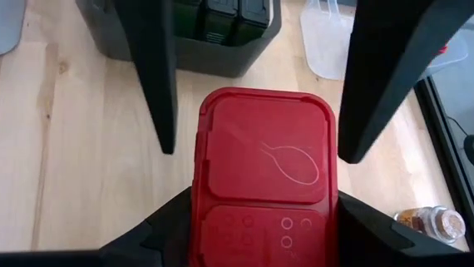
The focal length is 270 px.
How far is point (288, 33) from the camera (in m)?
0.38
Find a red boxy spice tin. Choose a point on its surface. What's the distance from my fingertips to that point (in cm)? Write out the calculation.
Where the fingertips would meet: pixel (259, 196), depth ≈ 10.9 cm
Red boxy spice tin: pixel (266, 191), depth ≈ 8.4 cm
Forward = object depth − fingertip depth = 8.4 − 10.9 = -2.5 cm
Right of the fingertips ≈ 0.0 cm
Down from the fingertips ≈ -0.6 cm
Total distance = √(forward² + right² + down²) = √((-2.5)² + 0.0² + (-0.6)²) = 2.6 cm
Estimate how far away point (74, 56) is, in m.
0.28
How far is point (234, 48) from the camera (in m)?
0.27
